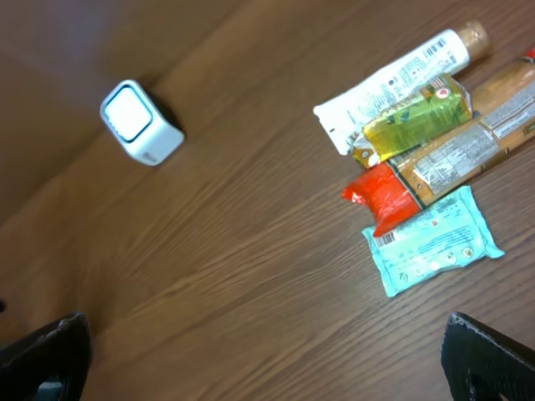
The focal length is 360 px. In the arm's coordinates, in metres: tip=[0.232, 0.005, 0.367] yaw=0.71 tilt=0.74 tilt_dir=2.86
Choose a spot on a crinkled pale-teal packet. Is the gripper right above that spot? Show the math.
Crinkled pale-teal packet: pixel (443, 240)
Spot straight below the gripper: (408, 277)
Offset right in the picture ≈ 0.040 m
Offset up in the picture ≈ 0.042 m
Picture right, in the arm's axes = (cos(yaw), sin(yaw)) = (cos(0.71), sin(0.71)) = (0.758, 0.652)
Picture up, in the arm's axes = (-sin(yaw), cos(yaw)) = (-0.652, 0.758)
Move = offset right * picture right + offset up * picture up = 0.040 * (0.758, 0.652) + 0.042 * (-0.652, 0.758) = (0.003, 0.058) m
Target = tip + move = (0.232, 0.005) + (0.003, 0.058) = (0.235, 0.063) m
Length of the move = sqrt(0.003^2 + 0.058^2) = 0.058 m
Lined up (within 0.02 m)? 0.058 >= 0.02, so no
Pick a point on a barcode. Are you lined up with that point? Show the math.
Barcode: pixel (433, 49)
Spot straight below the gripper: (408, 277)
Offset right in the picture ≈ 0.046 m
Offset up in the picture ≈ 0.262 m
Picture right, in the arm's axes = (cos(yaw), sin(yaw)) = (cos(0.71), sin(0.71)) = (0.758, 0.652)
Picture up, in the arm's axes = (-sin(yaw), cos(yaw)) = (-0.652, 0.758)
Move = offset right * picture right + offset up * picture up = 0.046 * (0.758, 0.652) + 0.262 * (-0.652, 0.758) = (-0.136, 0.229) m
Target = tip + move = (0.232, 0.005) + (-0.136, 0.229) = (0.096, 0.234) m
Length of the move = sqrt((-0.136)^2 + 0.229^2) = 0.266 m
Lined up (within 0.02 m)? 0.266 >= 0.02, so no
